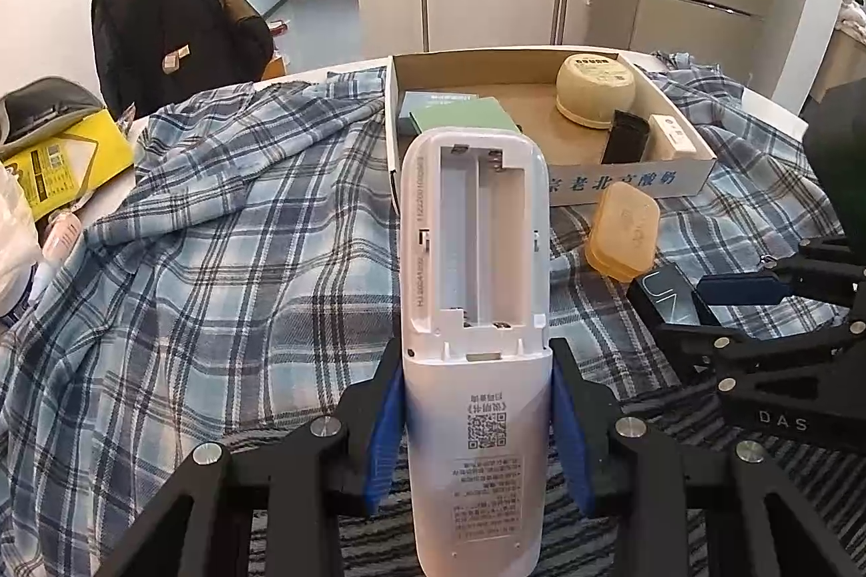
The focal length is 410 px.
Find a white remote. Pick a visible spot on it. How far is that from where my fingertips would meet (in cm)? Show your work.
Where the fingertips would meet: pixel (477, 349), depth ≈ 13.1 cm
White remote: pixel (475, 300), depth ≈ 11.0 cm
Ahead = object depth - fingertip depth = 11.0 - 13.1 = -2.1 cm
Right of the fingertips ≈ 0.0 cm
Down from the fingertips ≈ -1.9 cm
Distance = sqrt(ahead^2 + right^2 + down^2) = sqrt((-2.1)^2 + 0.0^2 + (-1.9)^2) = 2.8 cm
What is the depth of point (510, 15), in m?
1.48
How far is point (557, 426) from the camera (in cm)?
9.7
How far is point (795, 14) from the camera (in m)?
1.07
